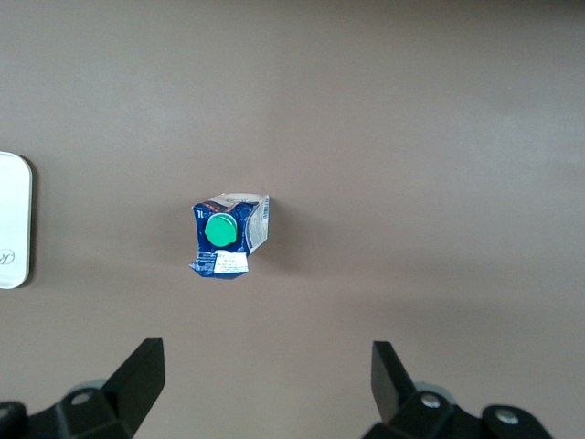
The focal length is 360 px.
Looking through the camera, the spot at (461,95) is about 0.53 m away.
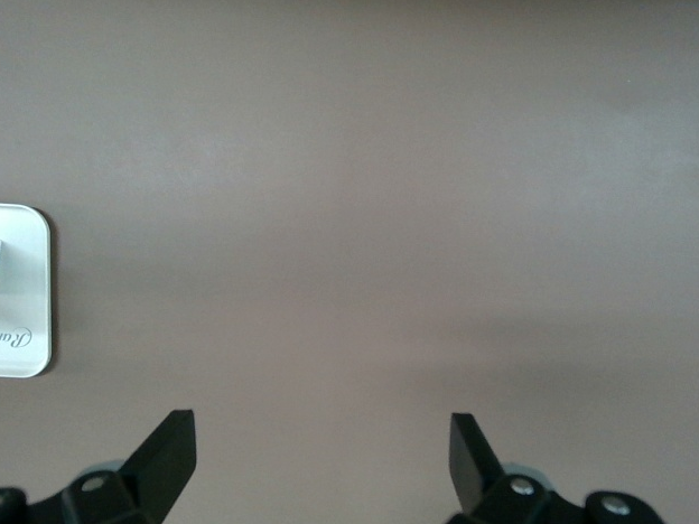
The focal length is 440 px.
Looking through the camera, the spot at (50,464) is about 0.58 m away.
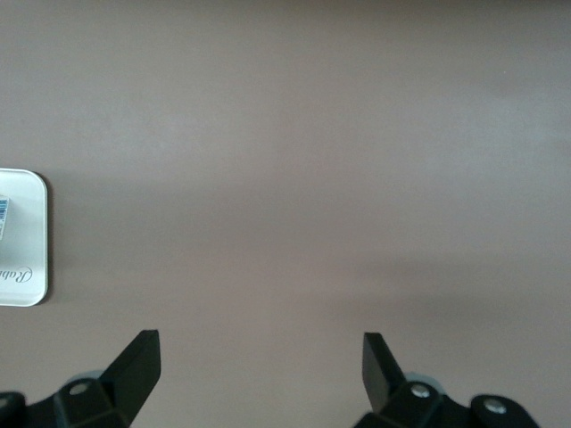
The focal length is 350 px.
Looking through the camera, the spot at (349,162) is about 0.55 m away.
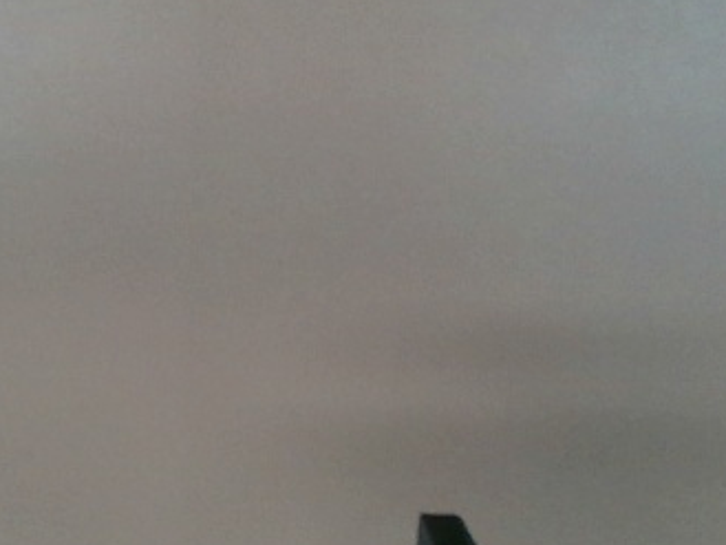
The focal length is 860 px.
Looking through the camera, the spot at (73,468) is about 0.56 m away.
